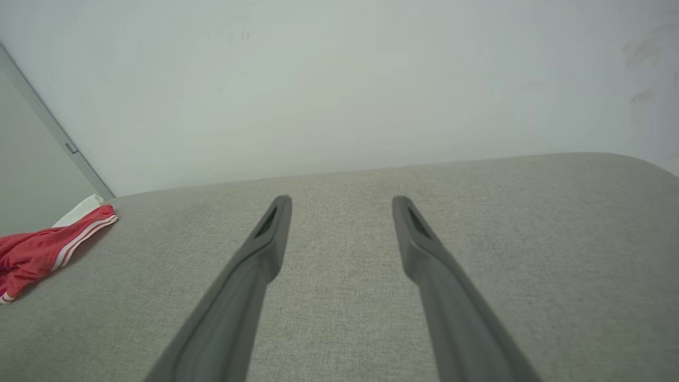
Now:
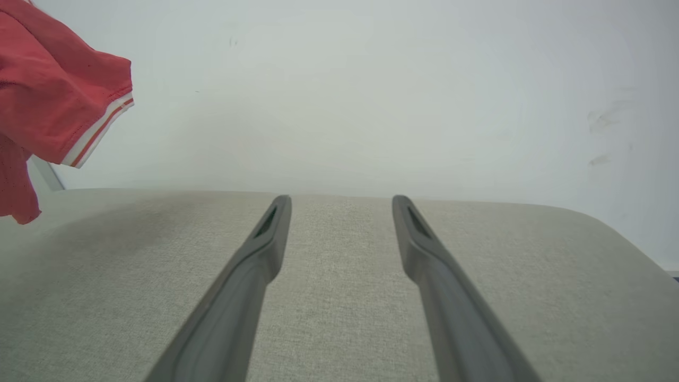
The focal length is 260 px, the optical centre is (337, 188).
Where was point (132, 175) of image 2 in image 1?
[172, 175]
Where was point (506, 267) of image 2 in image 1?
[545, 213]
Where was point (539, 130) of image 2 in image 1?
[572, 71]
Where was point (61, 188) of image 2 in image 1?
[112, 196]
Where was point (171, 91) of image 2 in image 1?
[194, 90]
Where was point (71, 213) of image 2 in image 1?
[126, 213]
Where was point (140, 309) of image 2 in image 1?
[200, 283]
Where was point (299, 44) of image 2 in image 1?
[308, 21]
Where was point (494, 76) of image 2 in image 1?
[516, 20]
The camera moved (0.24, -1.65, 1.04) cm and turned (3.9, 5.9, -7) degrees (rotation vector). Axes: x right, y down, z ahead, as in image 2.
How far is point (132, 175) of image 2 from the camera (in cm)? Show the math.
Same point in image 1: (172, 175)
Lens distortion: small
With the camera's turn undone = (172, 175) rotated by (-3.9, -5.9, 7) degrees = (134, 169)
Shift in y = 169 - 175 = -6 px, too small to triangulate
Estimated depth ≈ 69.8 cm
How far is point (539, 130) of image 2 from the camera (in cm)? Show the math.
Same point in image 1: (572, 71)
Lens distortion: too large to triangulate
Estimated depth ≈ 50.6 cm
